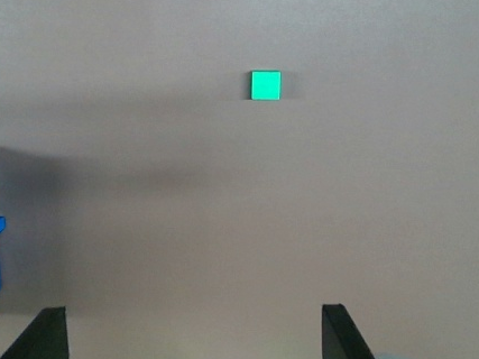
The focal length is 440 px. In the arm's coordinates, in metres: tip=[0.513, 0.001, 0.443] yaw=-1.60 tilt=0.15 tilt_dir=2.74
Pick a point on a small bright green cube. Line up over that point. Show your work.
Small bright green cube: at (264, 80)
Going straight down, the gripper lands at: (230, 116)
Gap right in the image ~ 0.045 m
Gap up in the image ~ 0.051 m
Image right, in the arm's axes = (cos(yaw), sin(yaw)) = (cos(-1.60), sin(-1.60)) = (-0.029, -1.000)
Image up, in the arm's axes = (-sin(yaw), cos(yaw)) = (1.000, -0.029)
Move = gap right * image right + gap up * image up = 0.045 * (-0.029, -1.000) + 0.051 * (1.000, -0.029) = (0.050, -0.046) m
Goal = tip + move = (0.513, 0.001) + (0.050, -0.046) = (0.563, -0.045) m
Distance to move = sqrt(0.050**2 + (-0.046)**2) = 0.068 m
Lined up before moving (within 0.02 m)? 0.068 >= 0.02, so no
